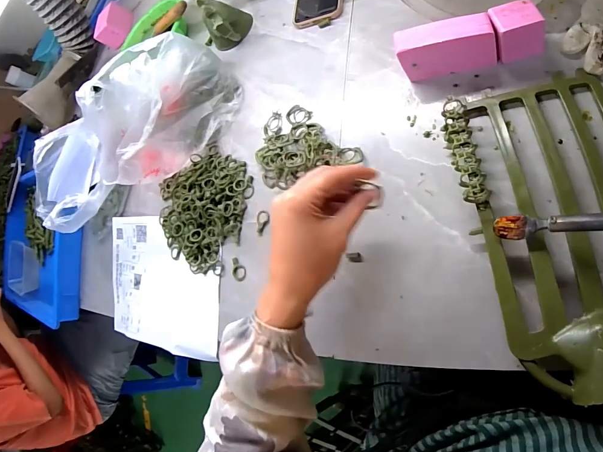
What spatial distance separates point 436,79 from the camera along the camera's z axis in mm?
394

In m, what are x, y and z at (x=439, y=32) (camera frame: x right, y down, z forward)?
(0.131, -0.206, 0.332)

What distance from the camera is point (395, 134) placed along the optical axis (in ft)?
1.346

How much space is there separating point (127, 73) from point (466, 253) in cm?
46.8

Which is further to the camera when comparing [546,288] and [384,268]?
[384,268]

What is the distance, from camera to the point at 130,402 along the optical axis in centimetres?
176.4

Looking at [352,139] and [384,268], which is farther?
[352,139]

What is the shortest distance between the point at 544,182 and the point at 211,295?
45.3cm

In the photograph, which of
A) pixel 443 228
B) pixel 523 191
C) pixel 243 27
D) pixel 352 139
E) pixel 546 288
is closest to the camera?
pixel 546 288

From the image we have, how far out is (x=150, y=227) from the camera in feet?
2.004

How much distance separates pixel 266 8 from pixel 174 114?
236 millimetres

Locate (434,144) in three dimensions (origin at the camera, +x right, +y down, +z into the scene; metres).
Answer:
(0.144, -0.093, 0.388)

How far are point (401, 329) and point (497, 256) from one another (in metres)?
0.131

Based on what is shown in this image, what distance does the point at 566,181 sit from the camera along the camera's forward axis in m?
0.295

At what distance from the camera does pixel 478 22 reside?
315mm

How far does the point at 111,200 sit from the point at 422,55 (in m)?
0.587

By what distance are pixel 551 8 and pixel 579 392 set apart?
418mm

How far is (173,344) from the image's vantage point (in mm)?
532

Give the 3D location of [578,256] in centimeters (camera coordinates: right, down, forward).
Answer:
(24.4, 2.5, 26.4)

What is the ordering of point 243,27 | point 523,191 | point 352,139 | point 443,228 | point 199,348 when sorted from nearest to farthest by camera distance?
point 523,191 < point 443,228 < point 352,139 < point 199,348 < point 243,27

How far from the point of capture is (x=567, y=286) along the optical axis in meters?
0.290

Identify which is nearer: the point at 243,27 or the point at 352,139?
the point at 352,139

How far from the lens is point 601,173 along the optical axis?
27.7cm
